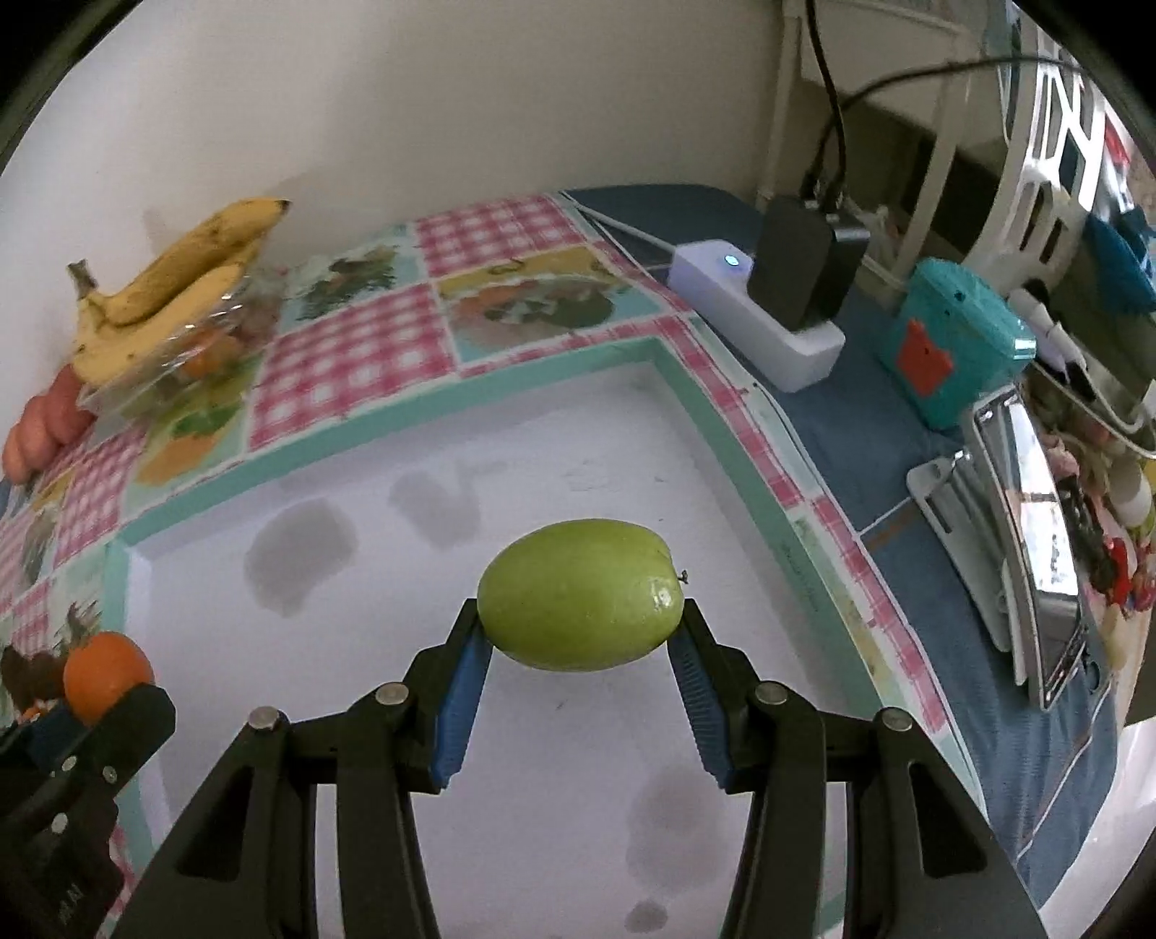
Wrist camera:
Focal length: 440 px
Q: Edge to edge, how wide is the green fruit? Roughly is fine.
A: 5 centimeters.
